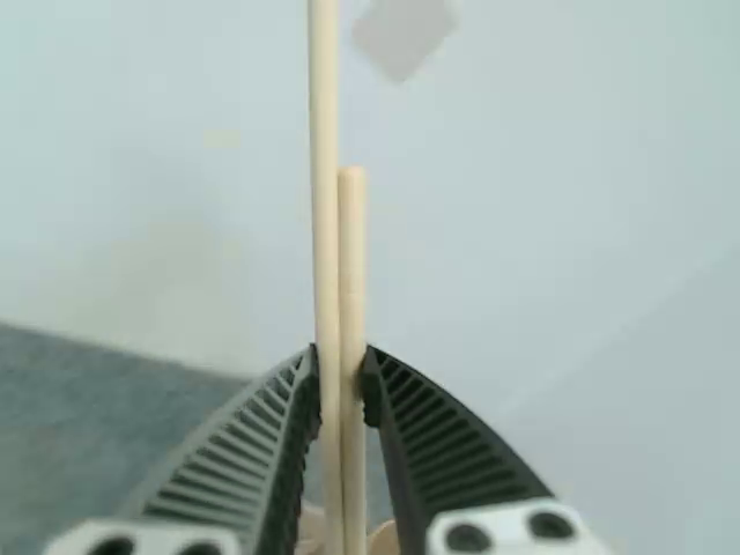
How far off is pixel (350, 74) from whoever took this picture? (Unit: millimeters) Measured from the camera, pixel (350, 74) is 369 mm away.
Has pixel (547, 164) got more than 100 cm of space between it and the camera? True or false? False.
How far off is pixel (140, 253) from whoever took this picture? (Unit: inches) The distance from the camera to pixel (140, 253) is 16.9 in.
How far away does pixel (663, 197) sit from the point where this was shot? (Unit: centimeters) The distance from the camera to pixel (663, 197) is 54.9 cm.
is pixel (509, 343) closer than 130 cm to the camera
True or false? True.
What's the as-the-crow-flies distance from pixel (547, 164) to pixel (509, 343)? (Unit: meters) The 3D distance between pixel (547, 164) and pixel (509, 343) comes to 0.272 m.
